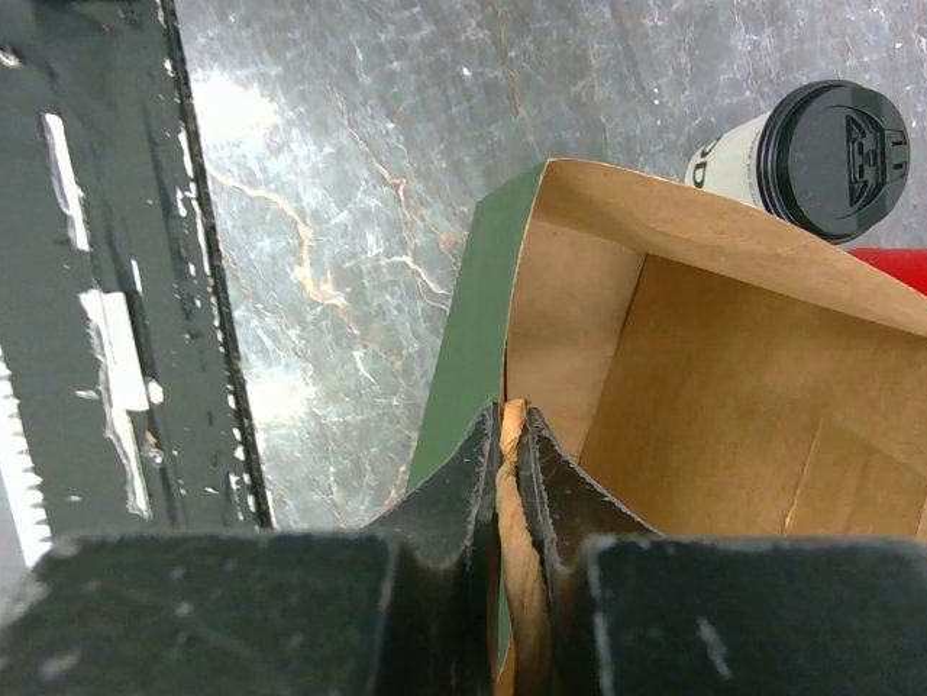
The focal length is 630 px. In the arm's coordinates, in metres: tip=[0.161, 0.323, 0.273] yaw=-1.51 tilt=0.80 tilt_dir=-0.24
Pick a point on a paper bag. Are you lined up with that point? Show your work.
Paper bag: at (774, 398)
Where the gripper would land, going straight down: (396, 322)
Error right in the picture ≈ 0.120 m
Error up in the picture ≈ -0.013 m
Picture right, in the arm's axes = (cos(yaw), sin(yaw)) = (cos(-1.51), sin(-1.51)) = (0.061, -0.998)
Picture up, in the arm's axes = (-sin(yaw), cos(yaw)) = (0.998, 0.061)
Move = error right × picture right + error up × picture up = 0.120 × (0.061, -0.998) + (-0.013) × (0.998, 0.061) = (-0.006, -0.121) m
Target = tip + move = (0.161, 0.323) + (-0.006, -0.121) = (0.155, 0.202) m
Distance to move = √((-0.006)² + (-0.121)²) = 0.121 m
Lined up (within 0.02 m)? 0.121 ≥ 0.02, so no
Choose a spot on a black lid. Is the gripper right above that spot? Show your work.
Black lid: at (833, 141)
Where the gripper would land, going straight down: (396, 322)
Error right in the picture ≈ 0.222 m
Error up in the picture ≈ 0.102 m
Picture right, in the arm's axes = (cos(yaw), sin(yaw)) = (cos(-1.51), sin(-1.51)) = (0.061, -0.998)
Picture up, in the arm's axes = (-sin(yaw), cos(yaw)) = (0.998, 0.061)
Move = error right × picture right + error up × picture up = 0.222 × (0.061, -0.998) + 0.102 × (0.998, 0.061) = (0.115, -0.215) m
Target = tip + move = (0.161, 0.323) + (0.115, -0.215) = (0.276, 0.108) m
Distance to move = √(0.115² + (-0.215)²) = 0.244 m
Lined up (within 0.02 m)? 0.244 ≥ 0.02, so no
